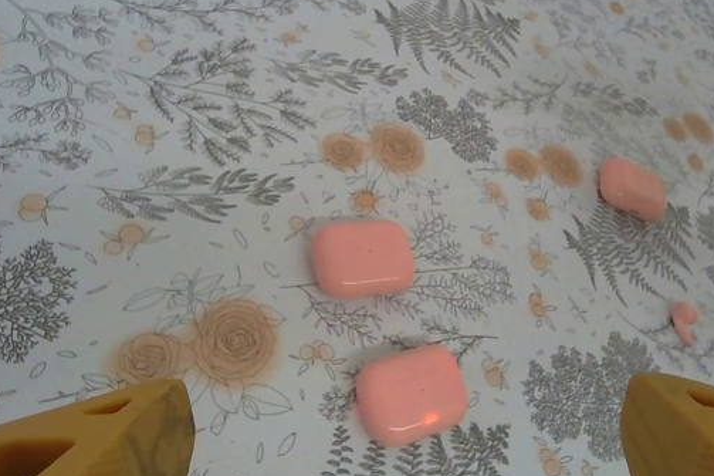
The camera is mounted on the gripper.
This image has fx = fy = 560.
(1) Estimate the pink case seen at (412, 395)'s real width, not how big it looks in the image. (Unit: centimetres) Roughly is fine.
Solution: 6cm.
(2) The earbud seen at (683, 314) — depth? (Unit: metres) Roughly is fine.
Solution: 0.41m.
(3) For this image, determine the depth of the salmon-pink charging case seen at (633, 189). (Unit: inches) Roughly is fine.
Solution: 17in.
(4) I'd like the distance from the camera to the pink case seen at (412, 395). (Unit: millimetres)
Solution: 289mm.
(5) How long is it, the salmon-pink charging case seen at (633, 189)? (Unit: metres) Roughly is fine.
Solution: 0.06m.
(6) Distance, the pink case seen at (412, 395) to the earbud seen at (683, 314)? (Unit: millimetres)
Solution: 242mm.
